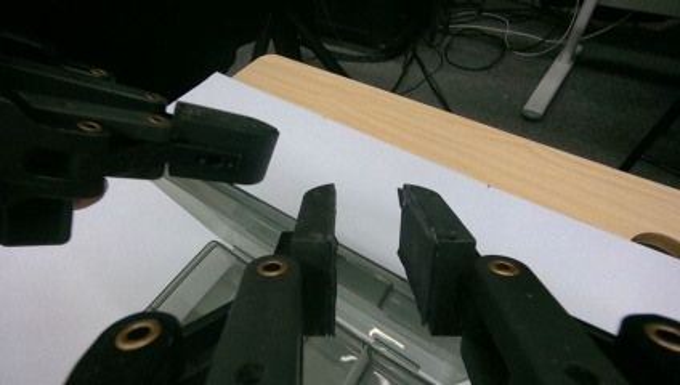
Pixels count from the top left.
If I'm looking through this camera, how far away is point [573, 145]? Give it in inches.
46.3 inches

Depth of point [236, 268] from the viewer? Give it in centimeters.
28.7 centimeters

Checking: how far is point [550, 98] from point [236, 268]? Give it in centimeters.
137.5 centimeters

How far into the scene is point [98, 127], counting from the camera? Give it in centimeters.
9.3 centimeters

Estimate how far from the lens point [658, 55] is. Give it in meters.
1.401 meters

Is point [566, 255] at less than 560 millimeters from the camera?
Yes

